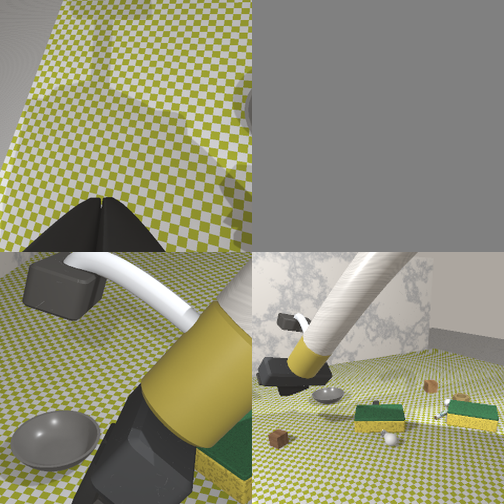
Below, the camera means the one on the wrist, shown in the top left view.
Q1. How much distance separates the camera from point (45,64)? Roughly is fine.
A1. It's about 29 cm away.

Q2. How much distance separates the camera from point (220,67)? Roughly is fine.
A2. It's about 23 cm away.

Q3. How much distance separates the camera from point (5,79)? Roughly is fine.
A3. It's about 119 cm away.

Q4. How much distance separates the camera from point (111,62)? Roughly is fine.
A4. It's about 26 cm away.

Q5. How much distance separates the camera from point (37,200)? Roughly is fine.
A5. It's about 23 cm away.

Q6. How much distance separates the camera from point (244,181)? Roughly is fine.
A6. It's about 19 cm away.

